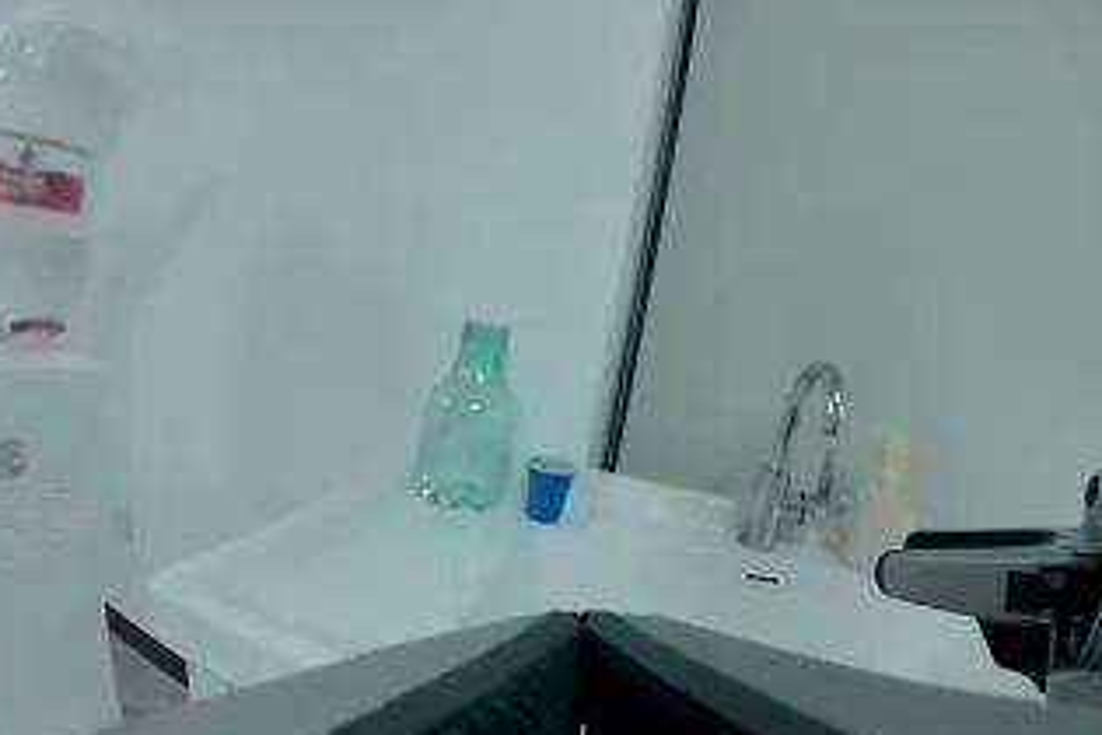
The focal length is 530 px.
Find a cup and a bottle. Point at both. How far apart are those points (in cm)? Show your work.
Cup: pixel (554, 484), depth: about 67.4 cm
Bottle: pixel (474, 421), depth: about 65.8 cm
Gap in the image plane: about 13.2 cm
Depth gap = 67.4 - 65.8 = 1.6 cm
Straight-line distance = sqrt(gap in the image plane^2 + depth gap^2) = sqrt(13.2^2 + 1.6^2) = 13.3 cm
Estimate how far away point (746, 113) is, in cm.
86.1
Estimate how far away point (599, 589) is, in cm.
51.0
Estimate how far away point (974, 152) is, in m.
0.776
